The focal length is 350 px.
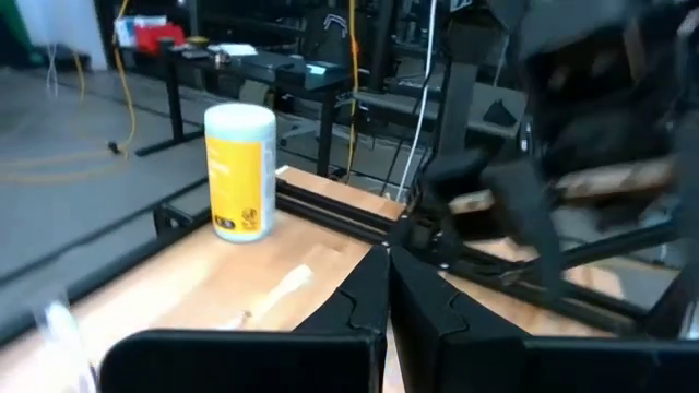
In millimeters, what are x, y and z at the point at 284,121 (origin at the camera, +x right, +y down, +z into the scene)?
(-686, -788, 3550)

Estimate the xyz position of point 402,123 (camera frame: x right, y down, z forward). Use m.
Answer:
(0.142, -0.218, 1.011)

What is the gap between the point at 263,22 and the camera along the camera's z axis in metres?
3.60

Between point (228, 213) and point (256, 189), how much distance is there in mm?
64

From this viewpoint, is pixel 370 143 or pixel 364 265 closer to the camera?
pixel 364 265

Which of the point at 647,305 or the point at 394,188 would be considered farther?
the point at 394,188

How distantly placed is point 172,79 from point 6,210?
135.8 centimetres

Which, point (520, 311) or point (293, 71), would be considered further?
point (293, 71)

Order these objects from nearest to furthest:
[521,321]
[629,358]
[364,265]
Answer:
[629,358] → [364,265] → [521,321]

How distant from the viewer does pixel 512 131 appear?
901 mm

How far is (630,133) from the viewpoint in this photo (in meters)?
0.17

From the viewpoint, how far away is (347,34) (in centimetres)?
290.3

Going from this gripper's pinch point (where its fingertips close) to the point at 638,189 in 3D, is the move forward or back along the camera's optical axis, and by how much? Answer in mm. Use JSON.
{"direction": "forward", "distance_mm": 67}

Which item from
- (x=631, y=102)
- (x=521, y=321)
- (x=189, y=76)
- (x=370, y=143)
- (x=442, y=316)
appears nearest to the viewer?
(x=442, y=316)

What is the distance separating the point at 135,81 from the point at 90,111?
112.3 centimetres

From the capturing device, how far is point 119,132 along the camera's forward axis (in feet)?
9.67

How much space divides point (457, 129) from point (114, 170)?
261.3 cm

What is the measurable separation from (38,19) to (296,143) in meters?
3.31

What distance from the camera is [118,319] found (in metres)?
0.45

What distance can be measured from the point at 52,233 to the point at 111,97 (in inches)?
95.19

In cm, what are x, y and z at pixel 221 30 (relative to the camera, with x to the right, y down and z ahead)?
(-140.5, -181.7, 374.6)

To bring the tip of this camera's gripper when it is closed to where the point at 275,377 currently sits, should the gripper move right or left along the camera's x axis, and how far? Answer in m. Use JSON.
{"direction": "left", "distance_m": 0.018}

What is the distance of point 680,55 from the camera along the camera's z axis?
0.15m

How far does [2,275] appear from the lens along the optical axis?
152.3cm

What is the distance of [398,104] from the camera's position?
100.3 centimetres

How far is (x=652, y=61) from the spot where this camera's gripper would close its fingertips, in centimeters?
15.8

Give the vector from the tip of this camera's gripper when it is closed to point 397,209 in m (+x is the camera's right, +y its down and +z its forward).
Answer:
(0.086, 0.000, 0.658)
